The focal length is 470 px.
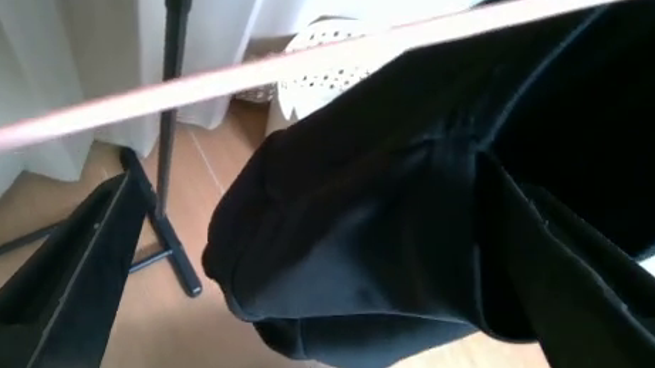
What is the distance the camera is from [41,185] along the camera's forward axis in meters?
1.02

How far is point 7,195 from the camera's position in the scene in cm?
98.7

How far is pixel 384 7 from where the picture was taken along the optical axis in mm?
1121

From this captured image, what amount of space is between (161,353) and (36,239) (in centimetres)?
38.1

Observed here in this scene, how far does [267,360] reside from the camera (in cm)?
104.0

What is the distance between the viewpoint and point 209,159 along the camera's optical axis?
1.20 m

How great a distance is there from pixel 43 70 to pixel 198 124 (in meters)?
0.49

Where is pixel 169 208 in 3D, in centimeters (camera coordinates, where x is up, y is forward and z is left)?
(-5.9, 110.8, 38.9)

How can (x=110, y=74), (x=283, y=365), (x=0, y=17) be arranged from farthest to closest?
(x=283, y=365) → (x=110, y=74) → (x=0, y=17)

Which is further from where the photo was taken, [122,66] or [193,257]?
[193,257]

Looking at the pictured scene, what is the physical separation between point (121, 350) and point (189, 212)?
35.4 centimetres

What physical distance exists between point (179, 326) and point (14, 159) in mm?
503

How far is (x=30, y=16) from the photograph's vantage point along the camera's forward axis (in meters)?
0.60

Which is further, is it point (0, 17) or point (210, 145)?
point (210, 145)

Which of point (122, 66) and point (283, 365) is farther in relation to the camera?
point (283, 365)

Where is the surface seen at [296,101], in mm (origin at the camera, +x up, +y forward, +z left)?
(191, 1084, 75)

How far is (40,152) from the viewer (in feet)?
2.96

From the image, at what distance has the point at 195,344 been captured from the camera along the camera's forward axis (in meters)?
1.00

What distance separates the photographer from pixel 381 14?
1.15 m

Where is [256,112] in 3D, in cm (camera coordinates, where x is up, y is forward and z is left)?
(20.1, 131.1, 20.4)

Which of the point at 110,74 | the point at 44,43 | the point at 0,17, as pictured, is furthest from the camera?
the point at 110,74

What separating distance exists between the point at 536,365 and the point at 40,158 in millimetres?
1360

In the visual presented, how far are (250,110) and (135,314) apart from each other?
632mm
